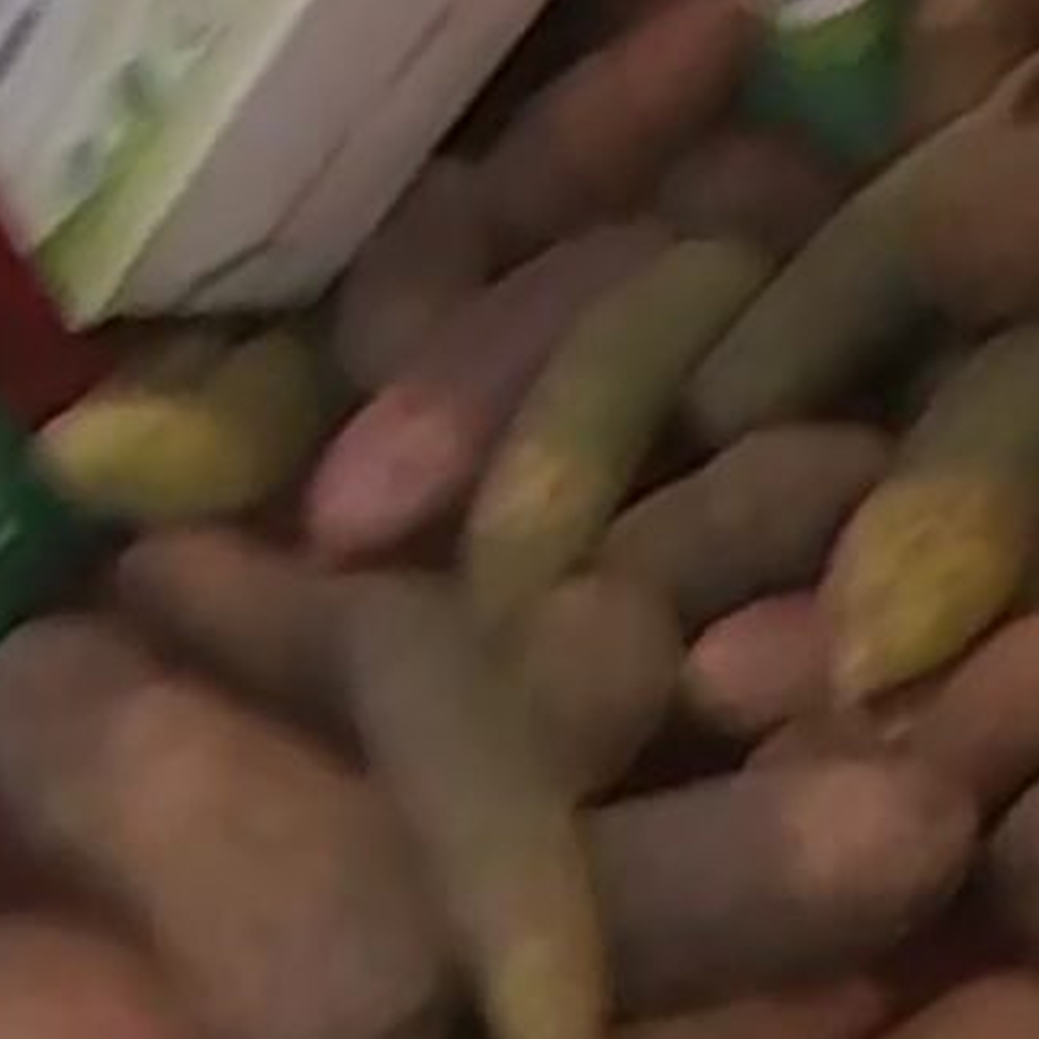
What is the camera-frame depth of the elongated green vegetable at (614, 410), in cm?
87.7
